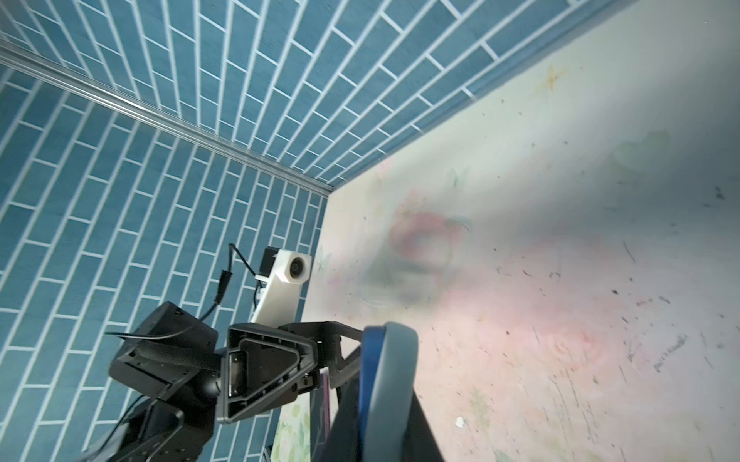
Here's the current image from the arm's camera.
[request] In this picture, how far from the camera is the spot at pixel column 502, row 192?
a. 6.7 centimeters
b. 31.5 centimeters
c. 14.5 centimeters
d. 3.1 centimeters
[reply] b
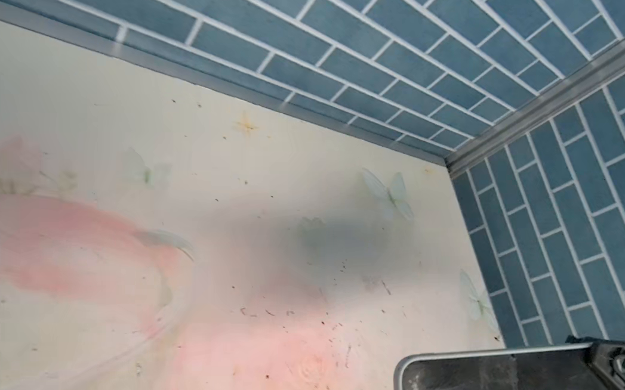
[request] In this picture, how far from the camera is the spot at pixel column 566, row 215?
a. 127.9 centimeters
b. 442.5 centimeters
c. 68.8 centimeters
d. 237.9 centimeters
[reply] c
